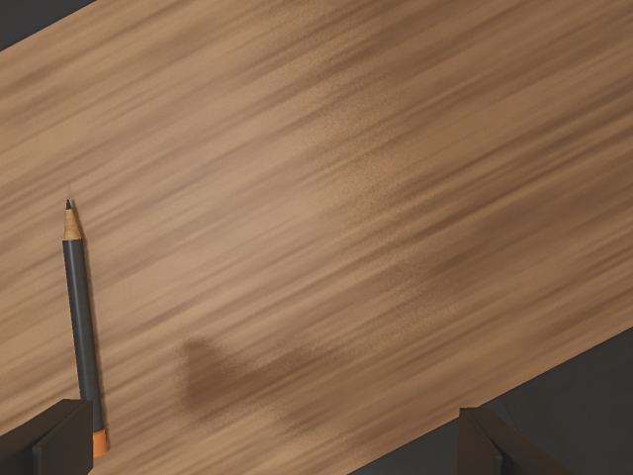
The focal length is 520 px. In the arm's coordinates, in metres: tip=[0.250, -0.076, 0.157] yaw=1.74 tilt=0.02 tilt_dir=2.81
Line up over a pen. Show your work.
Pen: at (82, 327)
Going straight down, the gripper lands at: (287, 352)
Error right in the picture ≈ -0.087 m
Error up in the picture ≈ 0.012 m
Picture right, in the arm's axes = (cos(yaw), sin(yaw)) = (cos(1.74), sin(1.74)) = (-0.168, 0.986)
Picture up, in the arm's axes = (-sin(yaw), cos(yaw)) = (-0.986, -0.168)
Move = error right × picture right + error up × picture up = -0.087 × (-0.168, 0.986) + 0.012 × (-0.986, -0.168) = (0.003, -0.088) m
Target = tip + move = (0.250, -0.076) + (0.003, -0.088) = (0.253, -0.164) m
Length of the move = √(0.003² + (-0.088)²) = 0.088 m
Lined up before moving (within 0.02 m)? 0.088 ≥ 0.02, so no
